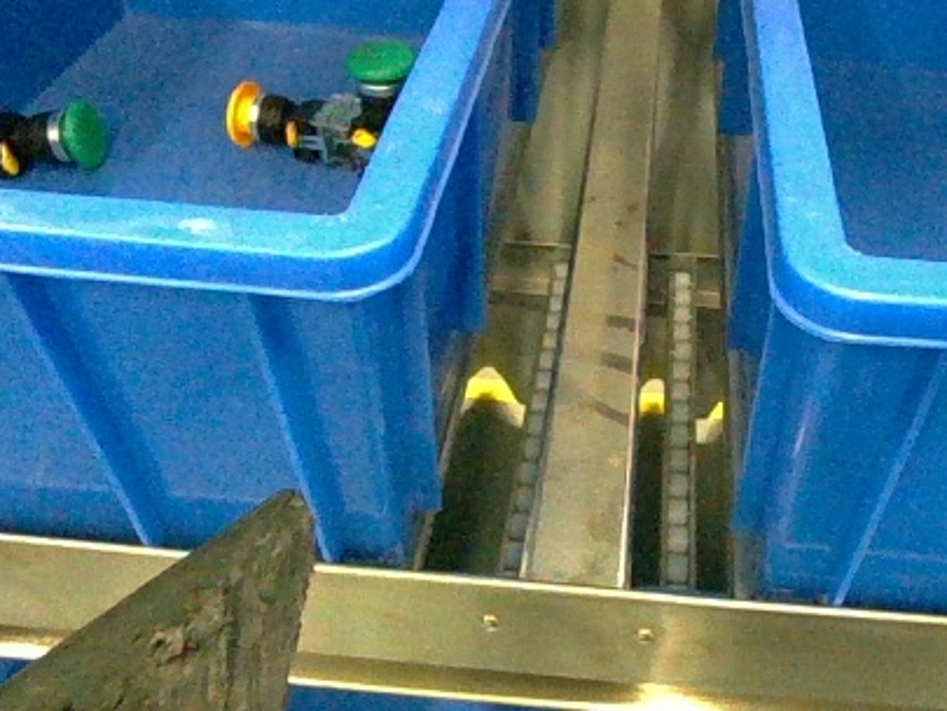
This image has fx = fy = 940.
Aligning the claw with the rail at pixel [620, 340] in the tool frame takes 0.2 inches to the left and 5.6 inches down.
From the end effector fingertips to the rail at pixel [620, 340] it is 12.2 inches.
